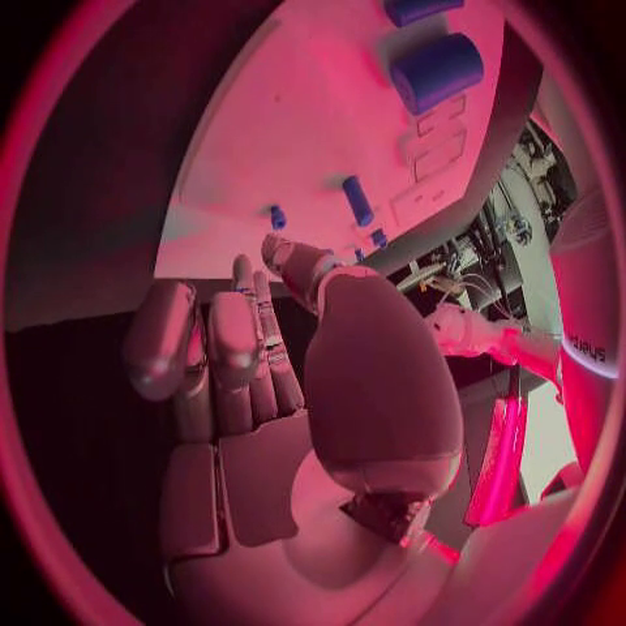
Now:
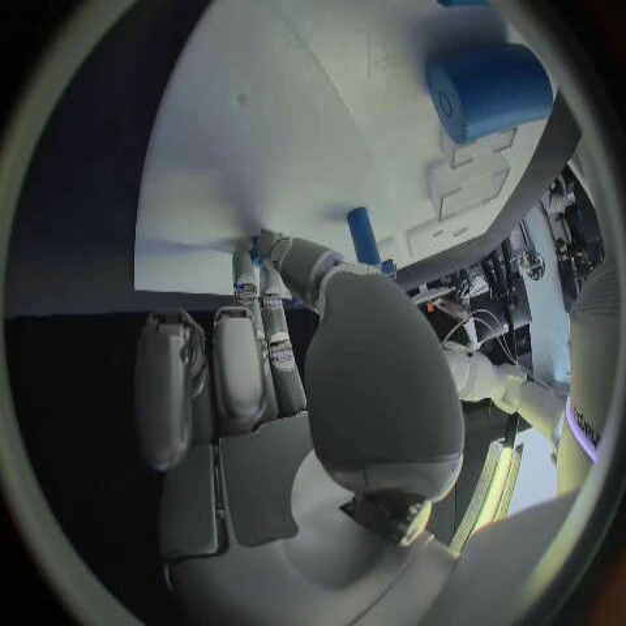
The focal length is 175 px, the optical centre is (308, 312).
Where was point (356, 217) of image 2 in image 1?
[350, 184]
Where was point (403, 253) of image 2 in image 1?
[391, 223]
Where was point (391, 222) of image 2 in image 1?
[377, 192]
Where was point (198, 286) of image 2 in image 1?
[211, 273]
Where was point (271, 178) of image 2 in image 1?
[283, 158]
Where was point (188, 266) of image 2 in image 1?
[205, 249]
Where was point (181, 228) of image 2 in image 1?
[207, 207]
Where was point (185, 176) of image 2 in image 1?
[218, 157]
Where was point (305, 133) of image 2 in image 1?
[308, 122]
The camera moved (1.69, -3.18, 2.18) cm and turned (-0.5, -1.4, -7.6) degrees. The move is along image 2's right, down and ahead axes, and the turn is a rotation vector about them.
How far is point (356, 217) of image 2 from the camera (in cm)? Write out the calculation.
Match in image 1: (350, 184)
Lens distortion: too large to triangulate
Depth ~ 11.3 cm
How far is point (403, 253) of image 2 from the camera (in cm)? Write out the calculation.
Match in image 1: (391, 223)
Lens distortion: too large to triangulate
Depth ~ 24.2 cm
